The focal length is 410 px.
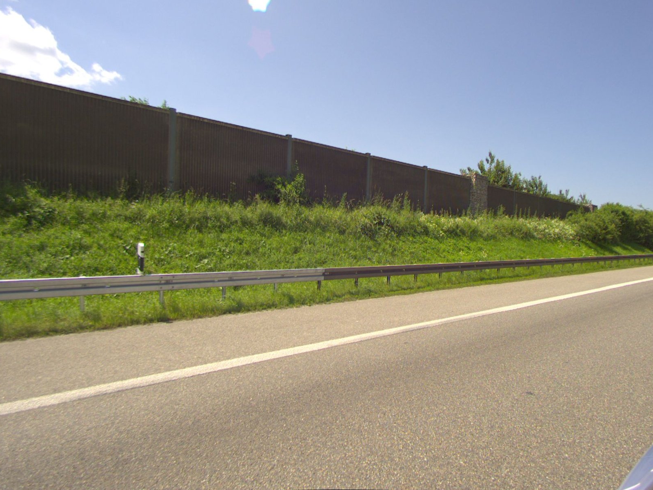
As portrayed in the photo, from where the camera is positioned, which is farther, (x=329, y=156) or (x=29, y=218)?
(x=329, y=156)

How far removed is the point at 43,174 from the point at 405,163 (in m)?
16.7

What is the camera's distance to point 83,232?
35.7ft

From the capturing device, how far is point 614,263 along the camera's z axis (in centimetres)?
2480

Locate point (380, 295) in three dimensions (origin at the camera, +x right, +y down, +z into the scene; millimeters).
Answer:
(1465, 1319, 10960)

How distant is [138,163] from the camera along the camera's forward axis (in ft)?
45.7

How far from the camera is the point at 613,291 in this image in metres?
11.9

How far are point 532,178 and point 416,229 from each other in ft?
96.0

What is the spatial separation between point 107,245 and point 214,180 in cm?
554

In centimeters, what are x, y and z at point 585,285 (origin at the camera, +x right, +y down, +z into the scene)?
(891, 135, 1359)

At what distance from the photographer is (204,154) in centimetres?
1529

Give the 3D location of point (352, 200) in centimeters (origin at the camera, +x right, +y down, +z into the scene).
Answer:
(134, -212, 2015)

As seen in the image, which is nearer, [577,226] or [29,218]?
[29,218]

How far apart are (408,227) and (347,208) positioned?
3343mm

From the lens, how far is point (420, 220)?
20.2 m

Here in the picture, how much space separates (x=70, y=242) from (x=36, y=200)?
1730 mm

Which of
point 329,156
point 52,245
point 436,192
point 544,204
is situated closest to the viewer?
point 52,245

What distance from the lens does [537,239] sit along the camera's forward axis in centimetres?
2724

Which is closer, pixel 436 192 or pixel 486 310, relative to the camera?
pixel 486 310

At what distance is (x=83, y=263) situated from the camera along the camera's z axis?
1003 centimetres

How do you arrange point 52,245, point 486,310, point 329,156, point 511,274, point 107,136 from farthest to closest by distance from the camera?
1. point 329,156
2. point 511,274
3. point 107,136
4. point 52,245
5. point 486,310

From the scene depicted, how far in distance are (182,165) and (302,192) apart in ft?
16.0

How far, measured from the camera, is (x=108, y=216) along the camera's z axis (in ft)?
38.4
